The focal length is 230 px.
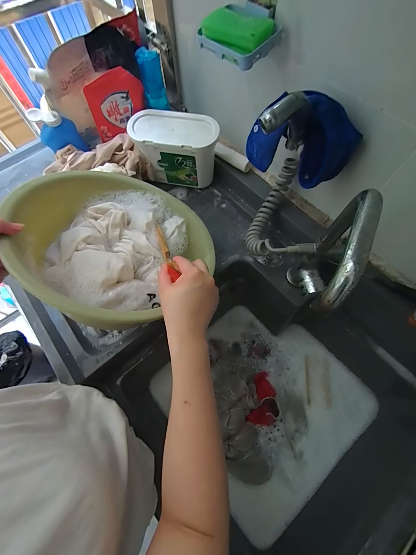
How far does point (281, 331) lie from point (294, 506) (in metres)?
0.403

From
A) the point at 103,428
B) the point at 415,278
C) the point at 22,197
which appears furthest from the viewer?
the point at 415,278

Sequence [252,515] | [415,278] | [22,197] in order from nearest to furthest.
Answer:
[22,197]
[415,278]
[252,515]

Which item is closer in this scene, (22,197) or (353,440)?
(22,197)

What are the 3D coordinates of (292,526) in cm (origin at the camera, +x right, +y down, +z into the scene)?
(18.7, 54.8, 50.9)

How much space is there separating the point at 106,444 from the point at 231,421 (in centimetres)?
36.3

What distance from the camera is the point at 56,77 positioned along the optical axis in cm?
46.4

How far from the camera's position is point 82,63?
483 mm

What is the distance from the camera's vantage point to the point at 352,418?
604mm

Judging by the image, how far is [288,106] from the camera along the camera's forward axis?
0.990 ft

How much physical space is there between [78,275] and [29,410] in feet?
0.671

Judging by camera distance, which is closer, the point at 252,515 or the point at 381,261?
the point at 381,261

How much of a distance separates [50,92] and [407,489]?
1070 mm

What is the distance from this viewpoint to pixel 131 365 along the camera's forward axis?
54.8cm

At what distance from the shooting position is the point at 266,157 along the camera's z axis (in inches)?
16.56

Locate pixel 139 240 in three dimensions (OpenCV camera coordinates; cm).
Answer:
(-13.7, -7.4, 46.2)

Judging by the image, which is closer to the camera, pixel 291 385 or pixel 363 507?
pixel 363 507

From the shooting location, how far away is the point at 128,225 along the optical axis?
1.584ft

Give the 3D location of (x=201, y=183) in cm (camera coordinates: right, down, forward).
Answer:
(-1.9, -26.0, 63.8)

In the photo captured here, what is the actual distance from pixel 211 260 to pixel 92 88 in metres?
0.433

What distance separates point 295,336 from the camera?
27.13 inches

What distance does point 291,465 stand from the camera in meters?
0.568

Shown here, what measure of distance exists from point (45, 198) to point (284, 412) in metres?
0.744
